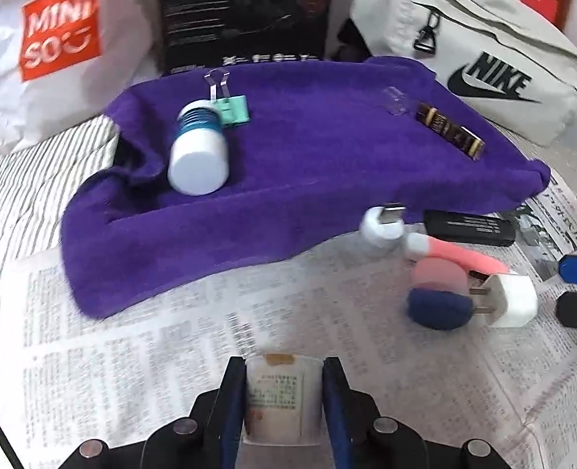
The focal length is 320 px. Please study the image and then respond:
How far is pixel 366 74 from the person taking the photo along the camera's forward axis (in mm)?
320

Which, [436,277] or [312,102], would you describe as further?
[312,102]

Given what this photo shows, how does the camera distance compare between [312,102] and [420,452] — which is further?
[312,102]

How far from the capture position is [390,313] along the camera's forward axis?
156 millimetres

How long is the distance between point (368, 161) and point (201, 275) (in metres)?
0.15

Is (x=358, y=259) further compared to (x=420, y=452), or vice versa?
(x=358, y=259)

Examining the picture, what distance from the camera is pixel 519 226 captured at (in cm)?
21.5

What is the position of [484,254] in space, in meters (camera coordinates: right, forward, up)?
(0.126, 0.175, -0.008)

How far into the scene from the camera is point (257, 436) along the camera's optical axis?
84 mm

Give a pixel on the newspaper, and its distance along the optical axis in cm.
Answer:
[94,382], 11.9 cm

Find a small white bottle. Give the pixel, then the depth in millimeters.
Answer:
(281, 405), 88 millimeters

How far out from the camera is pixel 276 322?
0.15m

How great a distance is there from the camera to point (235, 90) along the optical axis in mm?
290

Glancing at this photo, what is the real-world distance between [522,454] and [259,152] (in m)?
0.26

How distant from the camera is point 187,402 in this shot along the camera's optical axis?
0.12 m

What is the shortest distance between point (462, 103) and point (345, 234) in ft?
0.77

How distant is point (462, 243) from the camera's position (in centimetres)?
19.4

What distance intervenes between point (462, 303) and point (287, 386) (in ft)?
0.34

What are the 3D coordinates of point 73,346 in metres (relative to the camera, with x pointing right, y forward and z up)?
(-0.113, 0.129, -0.054)
